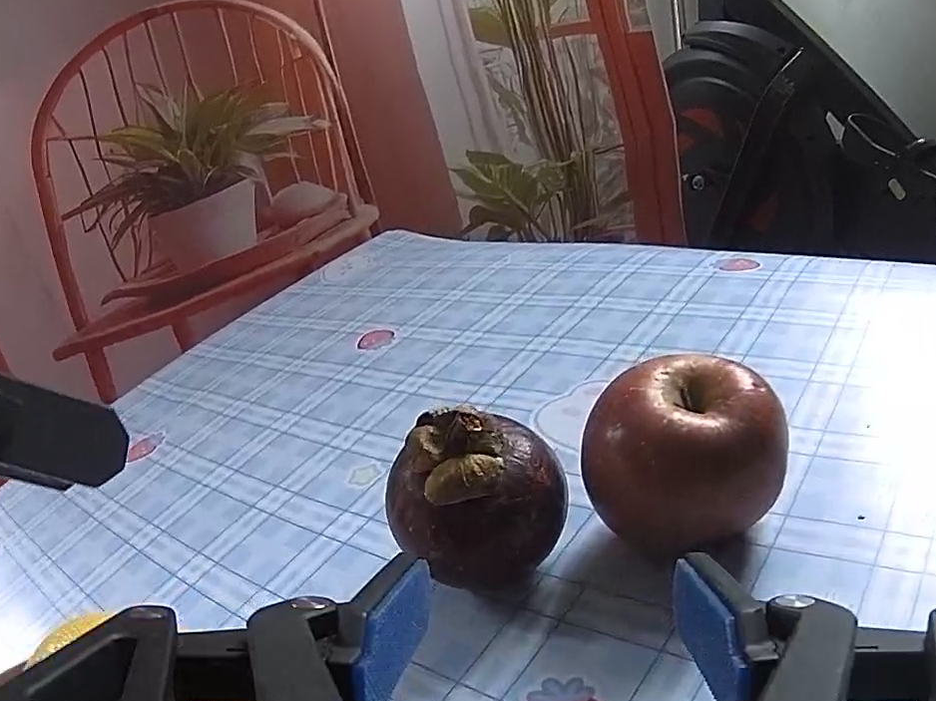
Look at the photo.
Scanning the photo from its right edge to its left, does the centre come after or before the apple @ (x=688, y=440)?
After
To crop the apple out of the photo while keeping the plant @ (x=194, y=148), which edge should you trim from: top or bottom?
Bottom
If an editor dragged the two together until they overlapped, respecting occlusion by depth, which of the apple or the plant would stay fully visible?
The apple
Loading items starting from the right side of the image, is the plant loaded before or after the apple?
After
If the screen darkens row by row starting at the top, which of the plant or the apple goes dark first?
The plant
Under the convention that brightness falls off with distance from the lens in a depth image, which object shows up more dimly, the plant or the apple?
The plant
